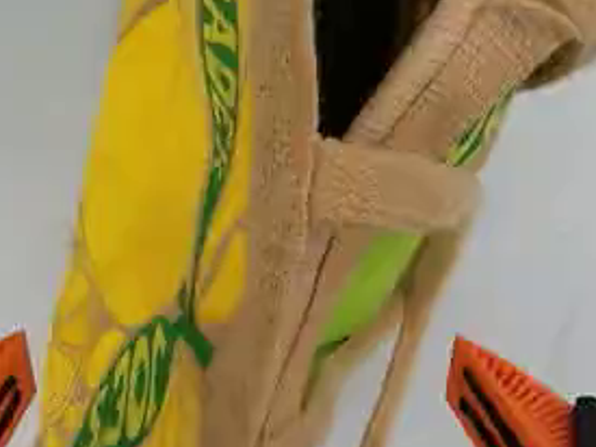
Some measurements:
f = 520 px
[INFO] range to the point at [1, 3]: 358 mm.
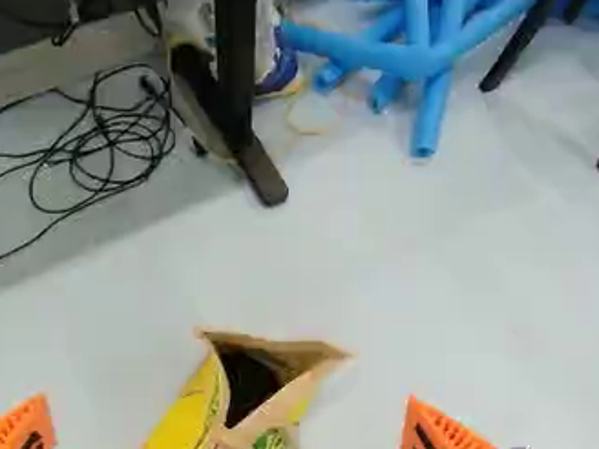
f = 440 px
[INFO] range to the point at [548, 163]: 1232 mm.
